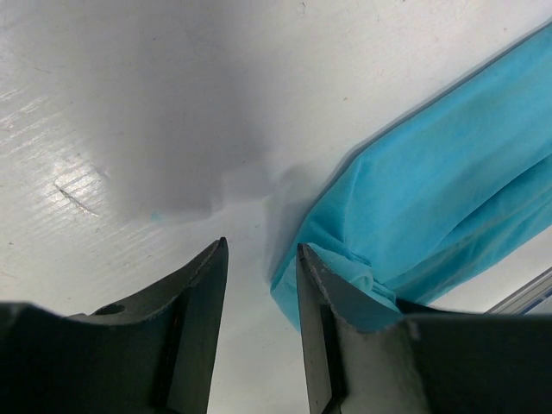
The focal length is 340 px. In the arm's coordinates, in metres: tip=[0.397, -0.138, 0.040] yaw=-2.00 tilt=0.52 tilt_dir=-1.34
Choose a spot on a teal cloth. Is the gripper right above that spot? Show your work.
Teal cloth: pixel (449, 191)
Going straight down, the gripper lands at: (239, 214)
Error right in the image ≈ 0.147 m
Error up in the image ≈ -0.018 m, after correcting for the viewing angle (in raw pixels, the point is above the landing spot)
Image right, in the arm's axes = (cos(yaw), sin(yaw)) = (cos(-2.00), sin(-2.00)) = (-0.416, -0.909)
Image up, in the arm's axes = (-sin(yaw), cos(yaw)) = (0.909, -0.416)
Move = error right × image right + error up × image up = 0.147 × (-0.416, -0.909) + (-0.018) × (0.909, -0.416) = (-0.078, -0.126) m
Target = tip + move = (0.397, -0.138) + (-0.078, -0.126) = (0.319, -0.264) m
Length of the move = √((-0.078)² + (-0.126)²) = 0.148 m
Lined up (within 0.02 m)? 0.148 ≥ 0.02, so no
